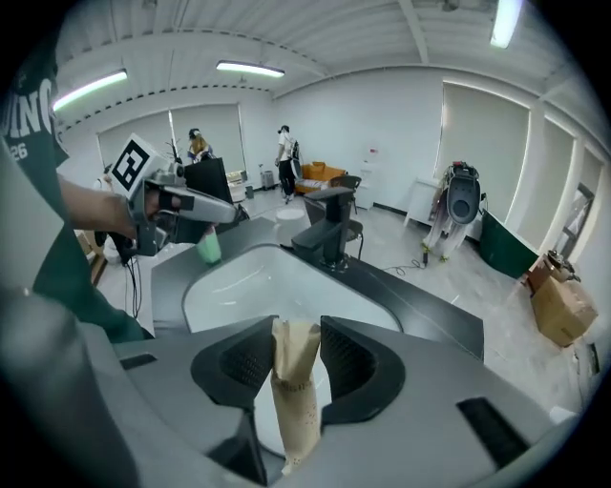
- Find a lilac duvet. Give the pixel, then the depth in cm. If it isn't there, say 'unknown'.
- unknown
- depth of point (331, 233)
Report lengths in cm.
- approx. 26.6cm
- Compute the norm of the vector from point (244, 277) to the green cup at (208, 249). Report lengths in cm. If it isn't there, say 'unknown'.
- approx. 13.1cm
